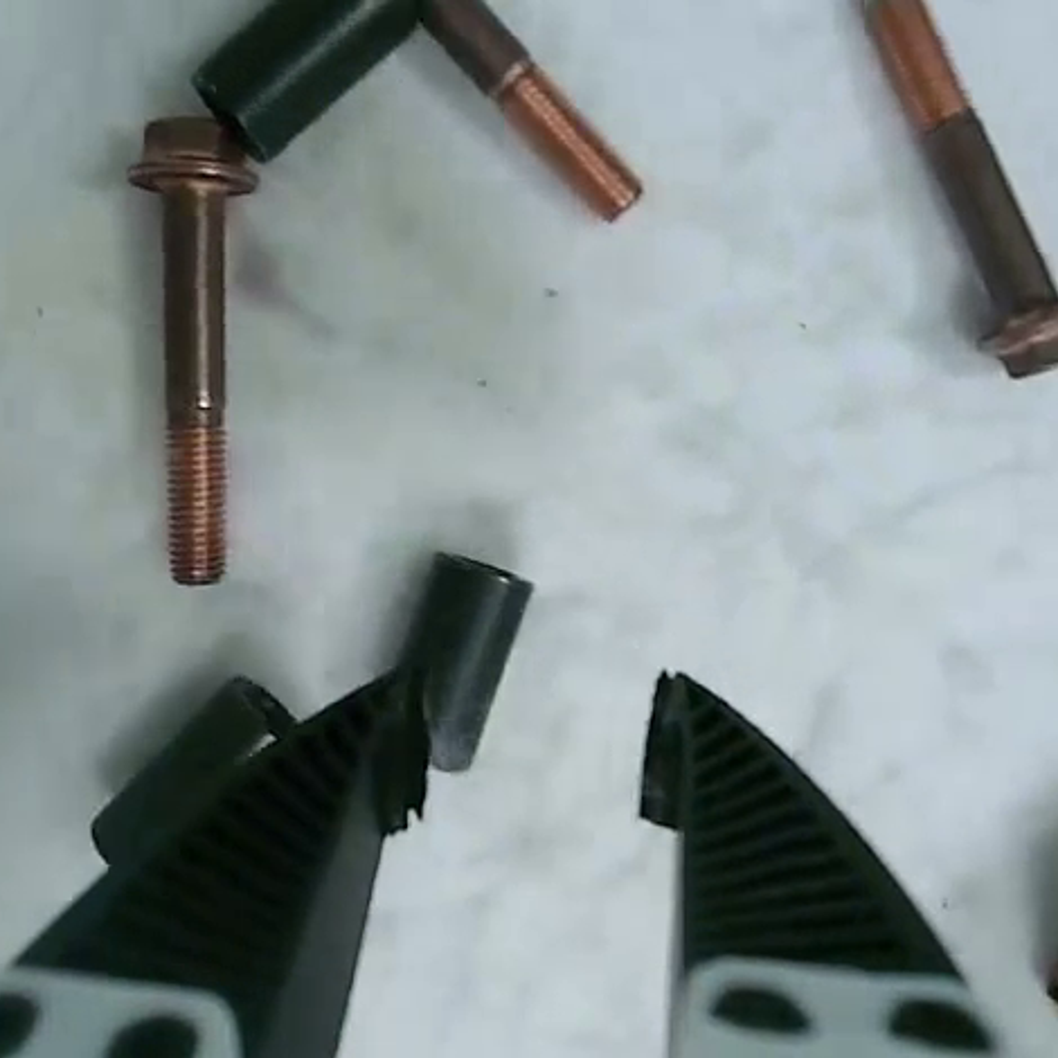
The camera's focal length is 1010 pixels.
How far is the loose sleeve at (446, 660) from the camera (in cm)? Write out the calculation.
Actual span ≈ 1.7 cm
Edges: (403, 646), (501, 679)
Span in pixels = √((501 - 403)² + (679 - 646)²) = 103 px
Distance from the camera = focal length × actual span / span in pixels = 1010 × 1.7 / 103 = 16.7 cm
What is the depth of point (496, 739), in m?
0.174
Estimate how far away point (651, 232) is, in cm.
16.9
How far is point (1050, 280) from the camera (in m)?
0.164
